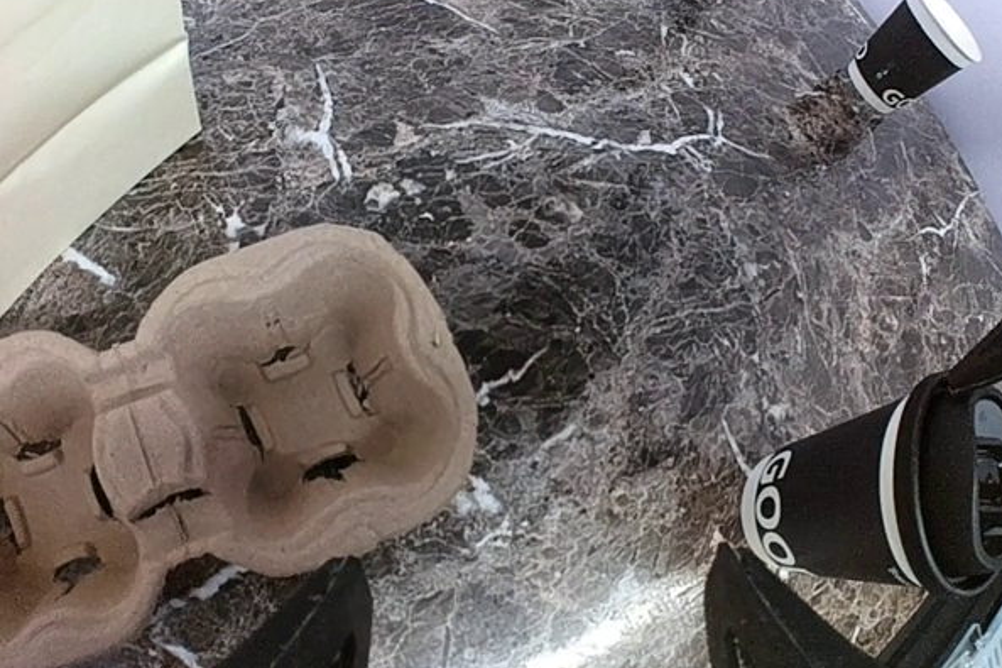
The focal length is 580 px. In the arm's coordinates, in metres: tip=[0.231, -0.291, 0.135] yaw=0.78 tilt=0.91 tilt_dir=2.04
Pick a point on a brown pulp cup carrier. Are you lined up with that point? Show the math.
Brown pulp cup carrier: at (254, 411)
Where the gripper would land if lowered vertically: (416, 554)
Gap right in the image ≈ -0.063 m
Gap up in the image ≈ 0.048 m
Image right, in the arm's axes = (cos(yaw), sin(yaw)) = (cos(0.78), sin(0.78)) = (0.711, 0.703)
Image up, in the arm's axes = (-sin(yaw), cos(yaw)) = (-0.703, 0.711)
Move = gap right · image right + gap up · image up = -0.063 · (0.711, 0.703) + 0.048 · (-0.703, 0.711) = (-0.079, -0.010) m
Goal = tip + move = (0.231, -0.291) + (-0.079, -0.010) = (0.152, -0.301) m
Length of the move = √((-0.079)² + (-0.010)²) = 0.080 m
Lined up (within 0.02 m)? 0.080 ≥ 0.02, so no
